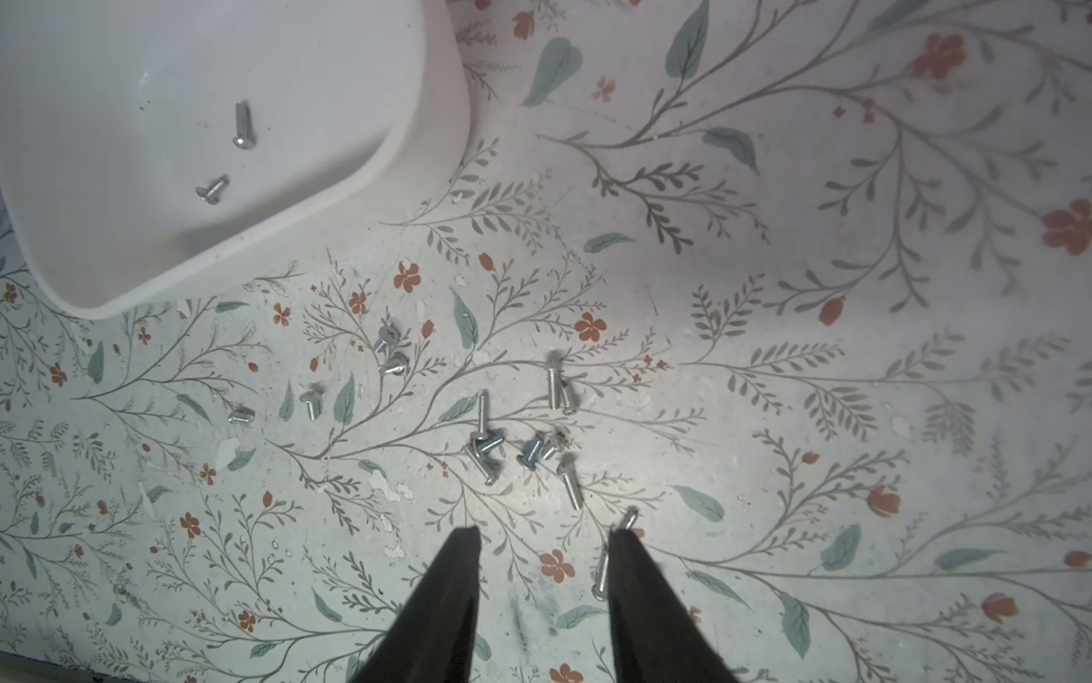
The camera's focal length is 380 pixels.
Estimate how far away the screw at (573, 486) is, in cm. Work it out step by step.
Actual size ~ 2.5 cm
Opposite edges: (562, 462), (582, 506)
Size in the image = sqrt((582 - 562)**2 + (506 - 462)**2) = 48 px
Distance from the camera = focal length * actual size / size in the image = 380 * 2.5 / 48 = 19.8 cm
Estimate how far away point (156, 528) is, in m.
0.296
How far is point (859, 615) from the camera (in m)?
0.172
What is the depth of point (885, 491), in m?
0.164
